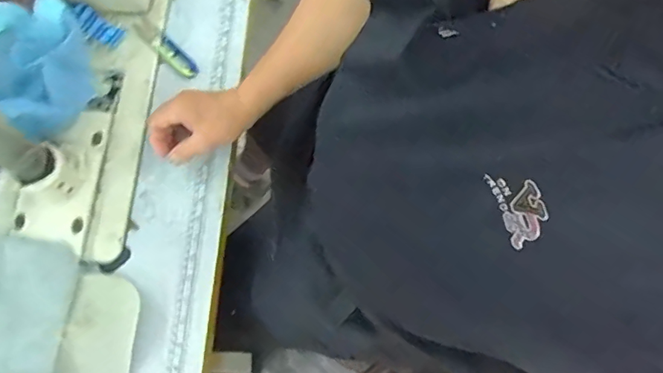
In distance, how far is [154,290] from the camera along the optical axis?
554mm

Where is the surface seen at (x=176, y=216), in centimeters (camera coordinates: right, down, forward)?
(-19.7, 3.9, 58.8)

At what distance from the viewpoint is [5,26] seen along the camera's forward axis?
1.716ft

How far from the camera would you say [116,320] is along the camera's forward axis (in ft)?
1.73

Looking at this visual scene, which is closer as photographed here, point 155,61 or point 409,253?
point 409,253

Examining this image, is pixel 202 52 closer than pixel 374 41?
No

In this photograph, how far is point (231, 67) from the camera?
2.120ft

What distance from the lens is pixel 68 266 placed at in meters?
0.55

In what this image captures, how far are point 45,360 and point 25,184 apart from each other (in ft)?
0.66

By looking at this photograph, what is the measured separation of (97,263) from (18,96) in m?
0.22

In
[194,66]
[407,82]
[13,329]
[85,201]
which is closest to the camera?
[407,82]

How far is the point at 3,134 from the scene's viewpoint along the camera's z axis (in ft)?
1.50

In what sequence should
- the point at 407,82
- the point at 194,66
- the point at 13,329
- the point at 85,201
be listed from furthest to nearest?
the point at 194,66 > the point at 85,201 > the point at 13,329 > the point at 407,82

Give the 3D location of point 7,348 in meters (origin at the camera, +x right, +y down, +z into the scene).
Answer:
(-0.355, 0.178, 0.497)

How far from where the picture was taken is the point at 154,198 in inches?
23.00

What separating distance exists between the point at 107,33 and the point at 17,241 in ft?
0.99

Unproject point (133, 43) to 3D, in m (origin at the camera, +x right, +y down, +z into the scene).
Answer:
(-0.280, -0.202, 0.657)

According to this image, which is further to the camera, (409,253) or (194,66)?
(194,66)

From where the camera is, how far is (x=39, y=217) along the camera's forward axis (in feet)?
1.81

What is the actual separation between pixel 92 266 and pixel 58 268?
1.42 inches

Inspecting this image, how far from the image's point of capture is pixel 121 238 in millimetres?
566

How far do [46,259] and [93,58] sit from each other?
26.1 centimetres

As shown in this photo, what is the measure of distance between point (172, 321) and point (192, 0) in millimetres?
443
